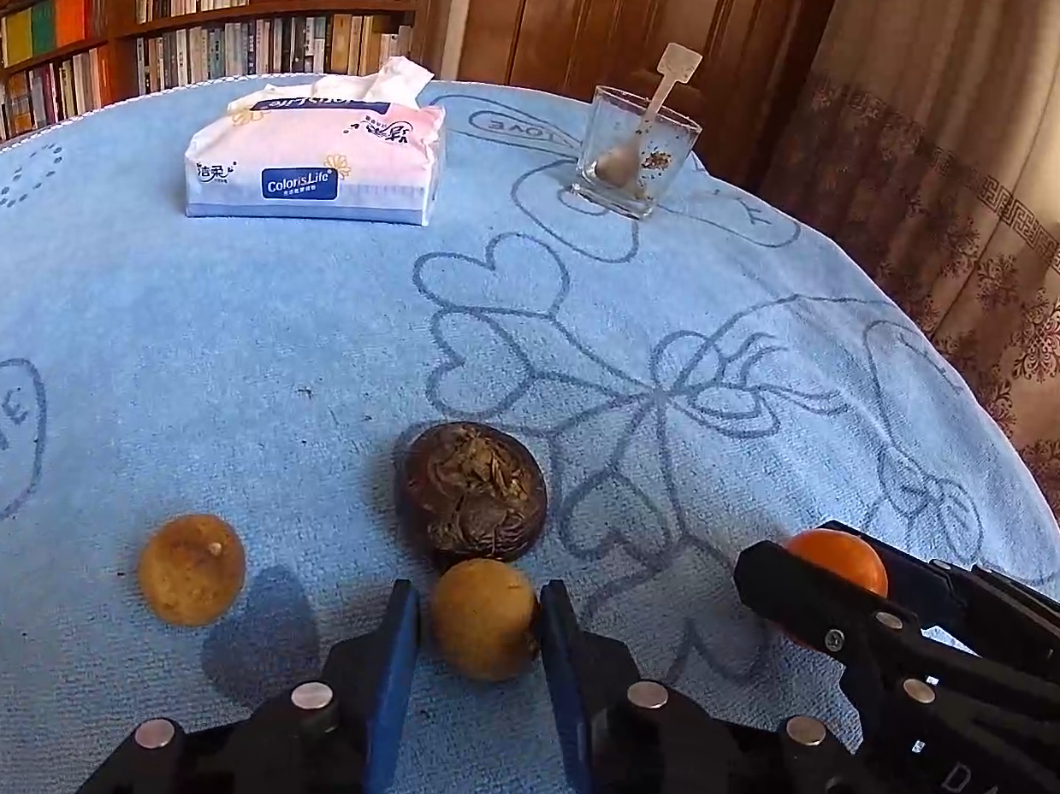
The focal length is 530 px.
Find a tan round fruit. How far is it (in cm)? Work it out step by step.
Position in the image: (482, 606)
Edges: (431, 620), (532, 620)
Apparent size = 532 - 431 = 101 px
Actual size ≈ 2.3 cm
Distance from the camera = focal length × actual size / apparent size = 530 × 2.3 / 101 = 12.1 cm
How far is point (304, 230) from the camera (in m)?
0.220
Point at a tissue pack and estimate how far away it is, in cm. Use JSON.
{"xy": [331, 147], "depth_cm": 20.4}
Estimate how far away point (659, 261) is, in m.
0.261
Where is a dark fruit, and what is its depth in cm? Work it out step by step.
Position in the image: (473, 482)
Edges: (403, 495), (545, 489)
Apparent size = √((545 - 403)² + (495 - 489)²) = 142 px
Actual size ≈ 3.6 cm
Distance from the camera = focal length × actual size / apparent size = 530 × 3.6 / 142 = 13.4 cm
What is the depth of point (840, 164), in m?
0.717
